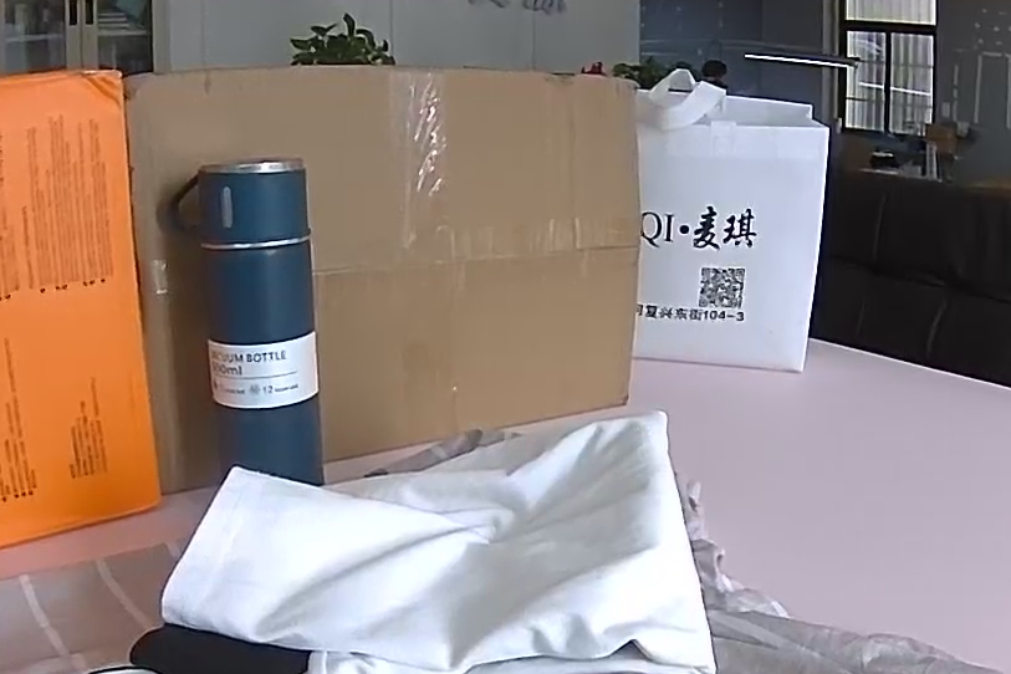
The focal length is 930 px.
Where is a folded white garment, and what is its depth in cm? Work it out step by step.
Location: (468, 555)
Opposite edges: (165, 619), (688, 542)
Size in the image = √((688 - 165)² + (619 - 542)²) = 529 px
Physical size ≈ 23.6 cm
Depth = focal length × physical size / size in the image = 930 × 23.6 / 529 = 41.5 cm
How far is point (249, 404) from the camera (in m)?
0.56
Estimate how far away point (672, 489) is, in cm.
43.7
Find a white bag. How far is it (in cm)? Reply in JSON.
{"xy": [729, 244], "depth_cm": 84.8}
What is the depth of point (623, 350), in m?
0.79
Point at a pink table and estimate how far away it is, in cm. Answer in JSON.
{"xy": [965, 517], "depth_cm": 56.4}
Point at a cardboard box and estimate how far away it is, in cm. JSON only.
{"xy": [393, 269], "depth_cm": 65.4}
